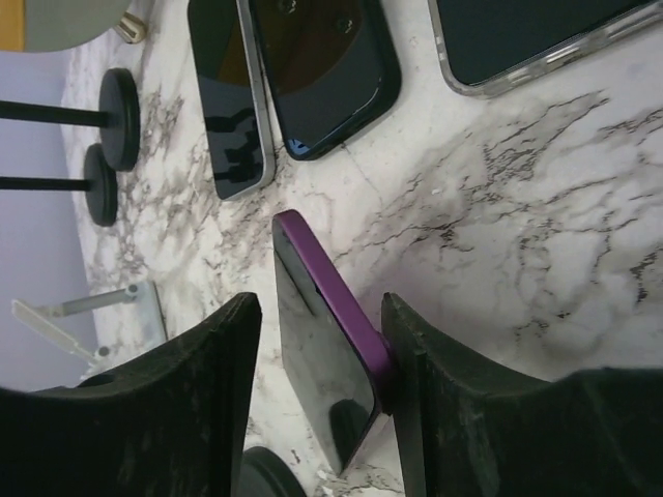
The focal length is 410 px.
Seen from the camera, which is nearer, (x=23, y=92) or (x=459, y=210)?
(x=459, y=210)

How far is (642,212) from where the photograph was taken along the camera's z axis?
110 millimetres

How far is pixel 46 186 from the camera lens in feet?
1.647

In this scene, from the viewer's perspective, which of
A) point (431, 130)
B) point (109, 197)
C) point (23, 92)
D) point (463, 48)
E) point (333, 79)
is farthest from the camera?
point (23, 92)

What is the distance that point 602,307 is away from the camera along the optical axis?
0.120 meters

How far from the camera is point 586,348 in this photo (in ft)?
0.408

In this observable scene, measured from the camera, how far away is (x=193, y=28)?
287mm

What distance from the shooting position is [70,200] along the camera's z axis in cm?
81.3

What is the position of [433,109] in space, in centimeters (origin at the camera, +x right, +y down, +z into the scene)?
(3.8, -5.5, 15.7)

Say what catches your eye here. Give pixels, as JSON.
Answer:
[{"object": "phone", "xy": [321, 362]}]

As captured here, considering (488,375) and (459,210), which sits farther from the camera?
(459,210)

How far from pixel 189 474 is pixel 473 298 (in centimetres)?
11.2

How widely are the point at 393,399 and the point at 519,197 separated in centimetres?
7.8

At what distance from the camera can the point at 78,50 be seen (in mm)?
611

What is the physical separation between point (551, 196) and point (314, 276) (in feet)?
0.260

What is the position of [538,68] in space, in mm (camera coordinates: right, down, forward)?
(62, -56, 123)

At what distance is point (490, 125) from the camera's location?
0.140 meters

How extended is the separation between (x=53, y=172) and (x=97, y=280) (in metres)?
0.308
